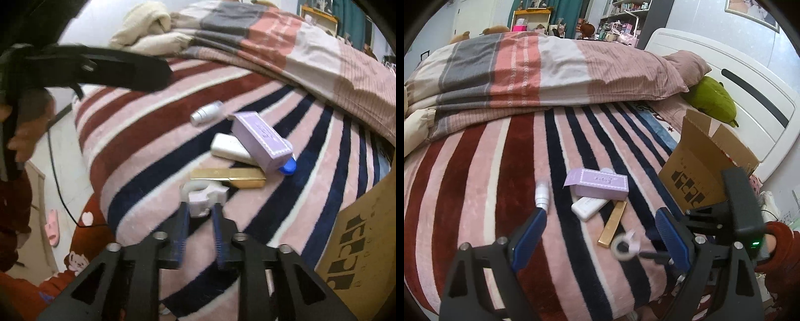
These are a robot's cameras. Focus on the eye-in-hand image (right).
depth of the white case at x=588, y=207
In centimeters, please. I'd say 24.1 centimeters.
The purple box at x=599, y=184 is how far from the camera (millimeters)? Estimated at 245 millimeters.
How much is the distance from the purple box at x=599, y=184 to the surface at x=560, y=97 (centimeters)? Best guess: 33.1 centimeters.
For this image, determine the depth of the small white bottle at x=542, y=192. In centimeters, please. That's 23.0 centimeters.
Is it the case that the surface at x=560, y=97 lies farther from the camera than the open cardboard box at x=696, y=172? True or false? true
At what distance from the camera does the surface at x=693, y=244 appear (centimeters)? Roughly 6.6 centimeters.
